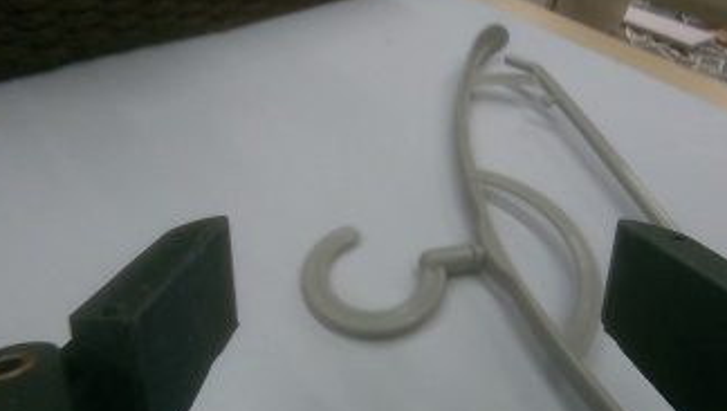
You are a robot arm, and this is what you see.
Of the two, the hook @ <373, 322> and the point at <627, 14>, which one is farther back? Reply in plain English. My answer is the point at <627, 14>.
